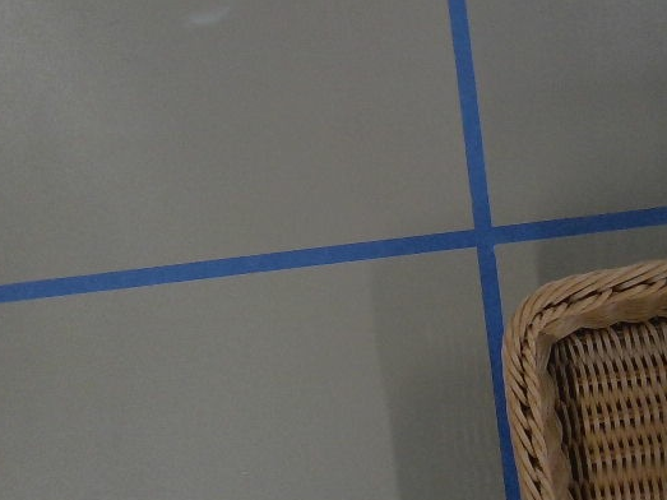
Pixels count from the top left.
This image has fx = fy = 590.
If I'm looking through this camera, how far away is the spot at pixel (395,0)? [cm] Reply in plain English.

Estimated at 33.9 centimetres.

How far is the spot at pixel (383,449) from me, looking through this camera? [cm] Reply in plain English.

That's 33.8 centimetres.

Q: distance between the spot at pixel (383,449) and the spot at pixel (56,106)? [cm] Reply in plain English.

Around 27.2 centimetres, point to point.

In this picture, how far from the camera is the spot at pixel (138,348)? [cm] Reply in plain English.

Estimated at 34.3 centimetres.

